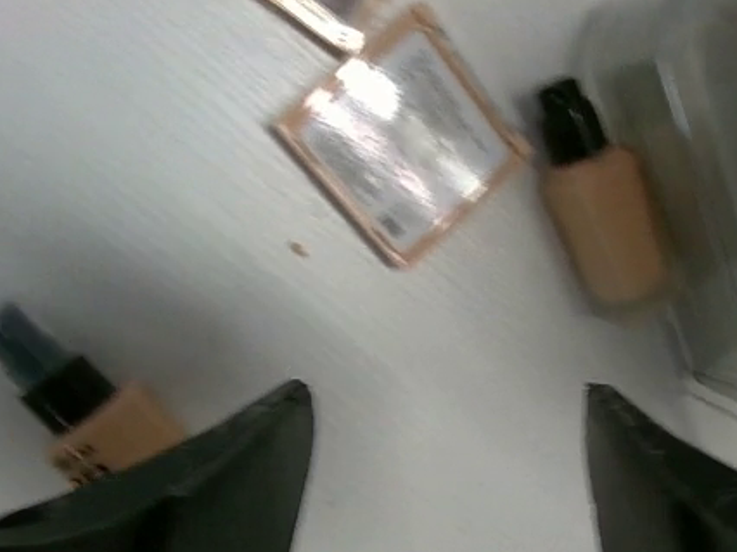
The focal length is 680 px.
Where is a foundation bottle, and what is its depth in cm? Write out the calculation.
Pixel: (597, 211)
Edge pixels: (555, 82), (636, 303)
Apparent size = sqrt((636 - 555)^2 + (303 - 82)^2) = 235 px
Physical size: about 9.3 cm
Distance from the camera = focal length * physical size / apparent size = 680 * 9.3 / 235 = 26.9 cm
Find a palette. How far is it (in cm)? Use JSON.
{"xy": [400, 134], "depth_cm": 25.3}
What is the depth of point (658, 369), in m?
0.323
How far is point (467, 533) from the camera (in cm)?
30.5
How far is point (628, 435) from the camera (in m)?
0.108
